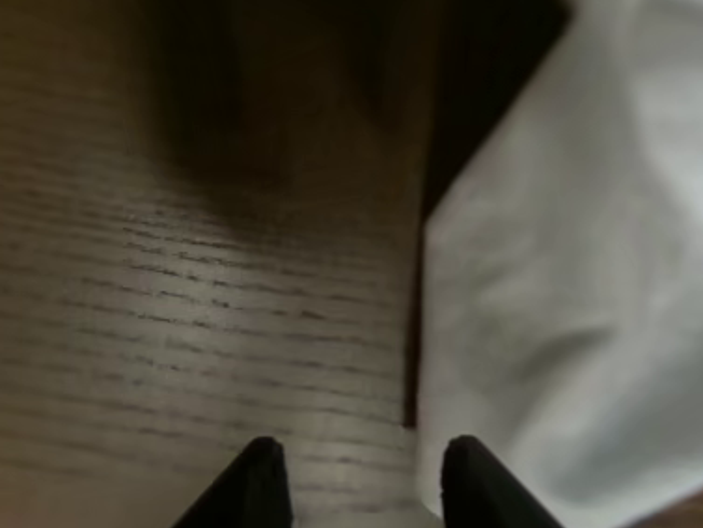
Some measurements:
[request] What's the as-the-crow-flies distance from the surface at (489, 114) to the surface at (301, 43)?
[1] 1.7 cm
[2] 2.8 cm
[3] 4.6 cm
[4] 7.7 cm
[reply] 3
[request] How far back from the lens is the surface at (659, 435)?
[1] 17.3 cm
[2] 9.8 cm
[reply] 1
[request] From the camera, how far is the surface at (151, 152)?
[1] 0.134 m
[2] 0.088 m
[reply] 1
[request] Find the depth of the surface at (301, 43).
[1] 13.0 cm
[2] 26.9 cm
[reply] 1
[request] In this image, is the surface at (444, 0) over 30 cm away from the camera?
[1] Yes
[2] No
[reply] 2
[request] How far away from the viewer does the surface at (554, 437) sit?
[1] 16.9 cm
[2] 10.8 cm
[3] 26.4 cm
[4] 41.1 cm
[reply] 1
